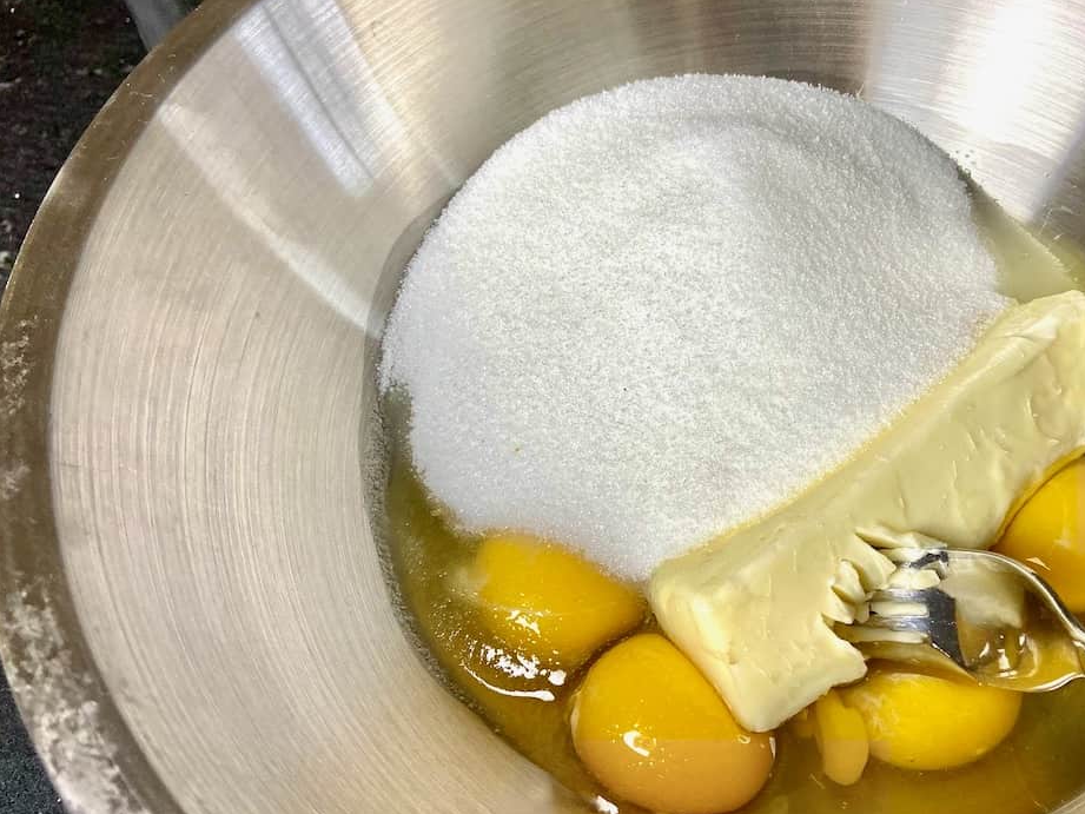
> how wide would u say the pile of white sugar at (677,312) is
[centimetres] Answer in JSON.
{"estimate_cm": 12.5}
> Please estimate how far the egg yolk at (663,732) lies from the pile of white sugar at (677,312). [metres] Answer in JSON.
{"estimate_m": 0.083}
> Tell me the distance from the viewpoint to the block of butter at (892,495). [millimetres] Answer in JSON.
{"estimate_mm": 279}
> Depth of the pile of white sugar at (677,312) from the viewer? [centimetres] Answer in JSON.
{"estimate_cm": 29.5}
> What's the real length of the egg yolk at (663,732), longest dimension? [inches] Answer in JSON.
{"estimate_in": 1.6}
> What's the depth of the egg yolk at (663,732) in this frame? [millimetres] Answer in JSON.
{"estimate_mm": 274}
